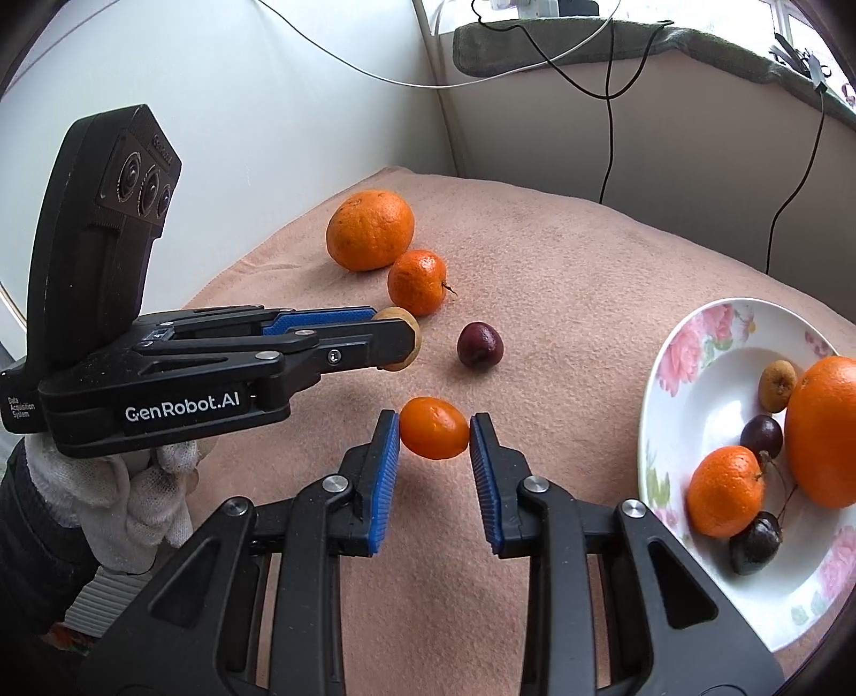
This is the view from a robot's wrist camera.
narrower than 5 centimetres, the dark cherry? Reply YES or NO.
Answer:
YES
What is the depth value of the floral plate?
Answer:
~11.5 centimetres
Depth of the small orange kumquat from the viewer?
Answer:
~11.6 centimetres
What's the spatial distance between the small orange kumquat seen at (434, 427) and the floral plate seen at (696, 386)?
Answer:
~12.3 centimetres
